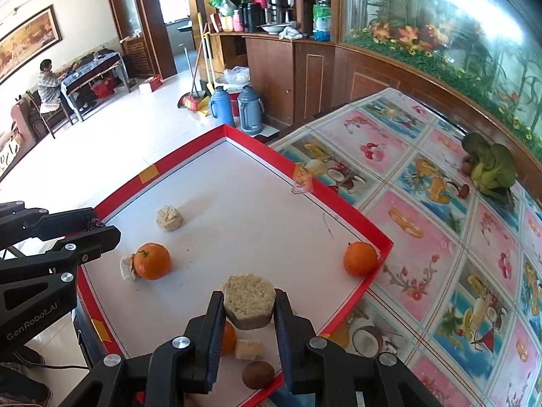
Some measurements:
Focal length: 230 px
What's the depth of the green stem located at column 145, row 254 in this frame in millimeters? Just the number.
193
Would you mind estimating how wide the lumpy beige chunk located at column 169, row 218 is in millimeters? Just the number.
26
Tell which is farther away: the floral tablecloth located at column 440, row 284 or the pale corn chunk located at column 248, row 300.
floral tablecloth
